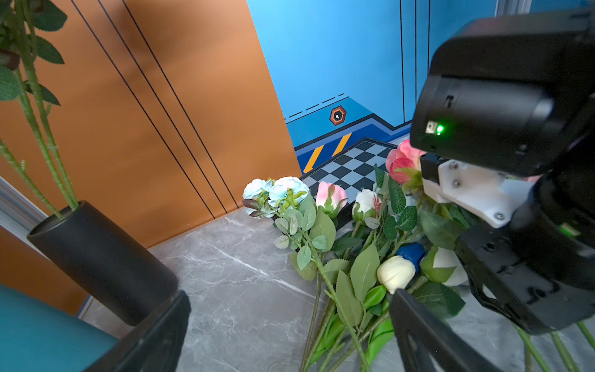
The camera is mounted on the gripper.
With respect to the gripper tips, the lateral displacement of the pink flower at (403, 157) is 13.7 centimeters to the right.
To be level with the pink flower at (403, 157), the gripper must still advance 17.6 centimeters.
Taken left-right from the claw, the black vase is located 27.4 centimeters to the left.
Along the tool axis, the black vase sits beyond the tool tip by 16.1 centimeters.
